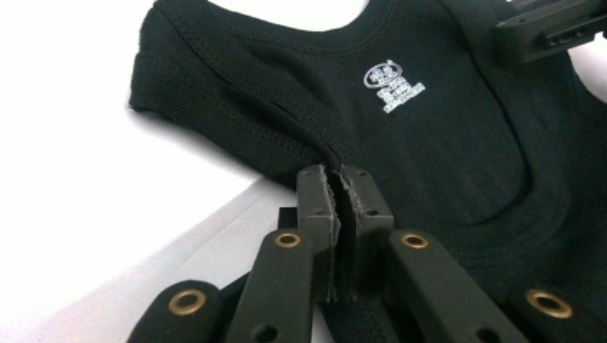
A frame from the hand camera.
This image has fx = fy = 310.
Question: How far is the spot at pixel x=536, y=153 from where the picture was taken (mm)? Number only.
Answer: 154

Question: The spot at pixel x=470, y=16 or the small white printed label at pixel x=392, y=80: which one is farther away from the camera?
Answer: spot at pixel x=470, y=16

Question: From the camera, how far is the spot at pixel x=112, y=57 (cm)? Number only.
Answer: 11.6

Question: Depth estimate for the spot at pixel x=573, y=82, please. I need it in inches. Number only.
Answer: 7.3

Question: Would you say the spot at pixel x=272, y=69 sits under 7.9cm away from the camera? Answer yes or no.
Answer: No

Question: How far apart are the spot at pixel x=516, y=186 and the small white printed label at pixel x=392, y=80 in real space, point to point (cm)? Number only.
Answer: 7.1

